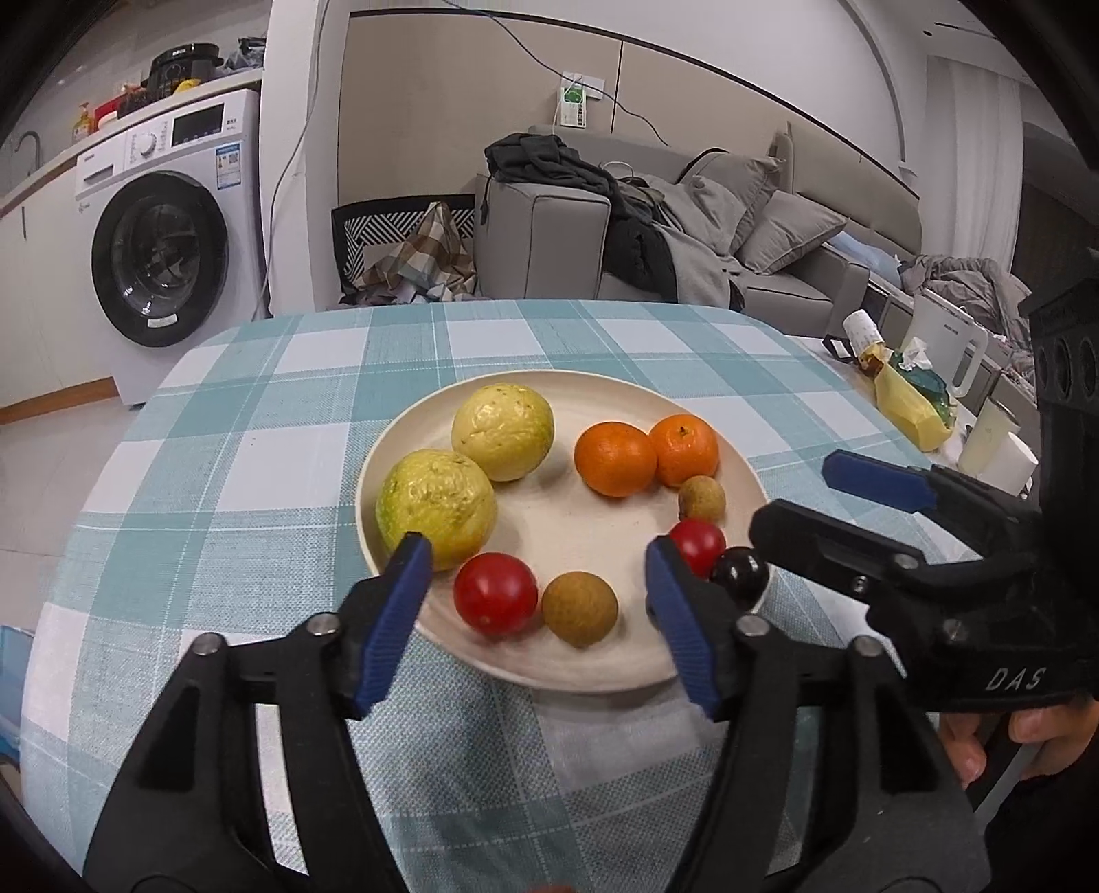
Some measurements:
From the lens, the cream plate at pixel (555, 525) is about 19.5 centimetres away.
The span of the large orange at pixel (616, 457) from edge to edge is 3.9 centimetres.
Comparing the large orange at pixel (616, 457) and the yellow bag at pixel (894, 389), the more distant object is the yellow bag.
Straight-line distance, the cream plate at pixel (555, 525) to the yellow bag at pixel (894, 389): 61.0 centimetres.
